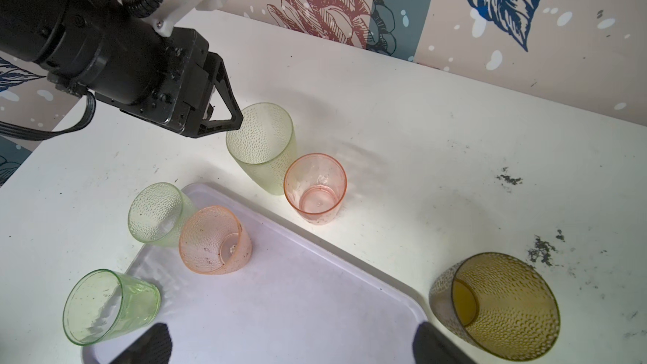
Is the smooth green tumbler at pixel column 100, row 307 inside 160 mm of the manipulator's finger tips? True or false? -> false
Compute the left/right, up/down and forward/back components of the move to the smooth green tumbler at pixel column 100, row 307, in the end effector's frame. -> 24.7 cm left / 18.2 cm down / 16.5 cm forward
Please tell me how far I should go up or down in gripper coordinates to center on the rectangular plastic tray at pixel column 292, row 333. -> 19.3 cm down
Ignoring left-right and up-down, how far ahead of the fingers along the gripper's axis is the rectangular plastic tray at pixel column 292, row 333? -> roughly 13.7 cm
